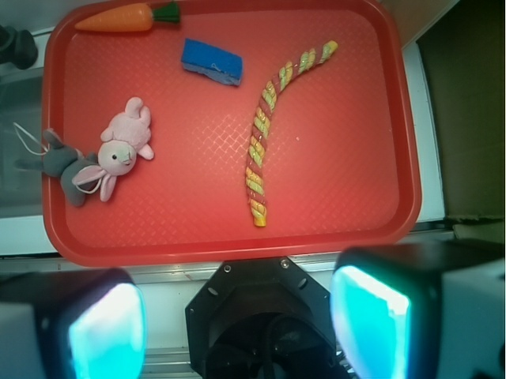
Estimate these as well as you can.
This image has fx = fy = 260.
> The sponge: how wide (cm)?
3 centimetres.
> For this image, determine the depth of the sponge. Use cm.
28 centimetres.
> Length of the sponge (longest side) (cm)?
7 centimetres.
